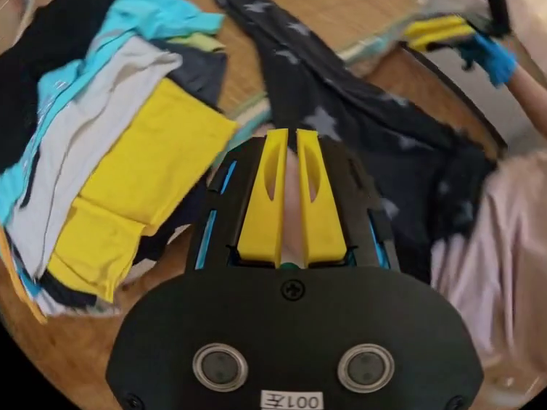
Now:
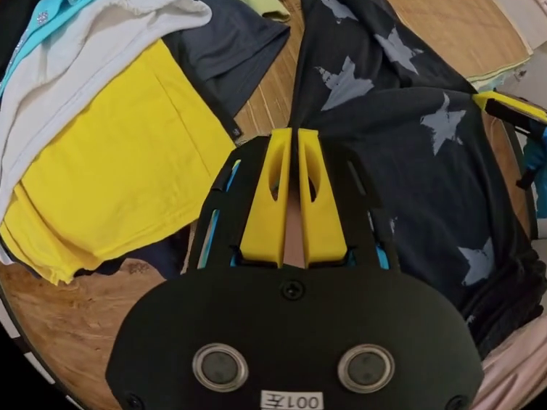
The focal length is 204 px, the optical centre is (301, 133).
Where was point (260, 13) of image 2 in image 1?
[209, 51]
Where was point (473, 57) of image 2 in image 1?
[356, 28]
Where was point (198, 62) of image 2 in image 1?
[187, 85]
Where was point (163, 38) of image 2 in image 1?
[165, 77]
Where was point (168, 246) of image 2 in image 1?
[201, 186]
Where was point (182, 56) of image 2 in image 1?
[180, 83]
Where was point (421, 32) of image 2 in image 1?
[310, 27]
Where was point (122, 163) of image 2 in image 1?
[164, 144]
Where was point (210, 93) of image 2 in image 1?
[203, 98]
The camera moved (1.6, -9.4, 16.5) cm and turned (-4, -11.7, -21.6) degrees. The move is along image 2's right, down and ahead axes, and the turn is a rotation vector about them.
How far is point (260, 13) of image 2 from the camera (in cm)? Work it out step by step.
Match in image 1: (209, 51)
Lens distortion: too large to triangulate
Depth by eye: about 21.2 cm
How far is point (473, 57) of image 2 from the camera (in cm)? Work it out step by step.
Match in image 1: (356, 28)
Lens distortion: too large to triangulate
Depth by eye: about 35.0 cm
